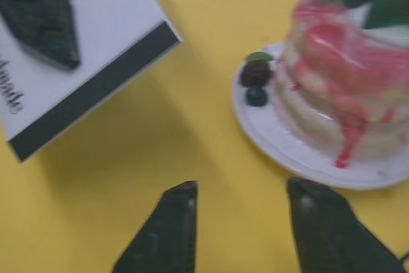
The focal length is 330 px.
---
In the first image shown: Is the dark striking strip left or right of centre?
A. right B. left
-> B
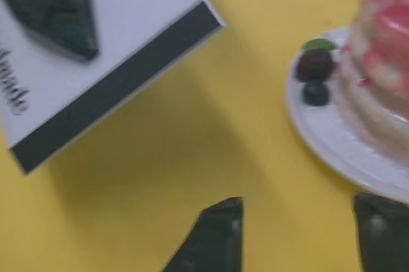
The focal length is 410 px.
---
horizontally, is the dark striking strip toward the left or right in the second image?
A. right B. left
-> B
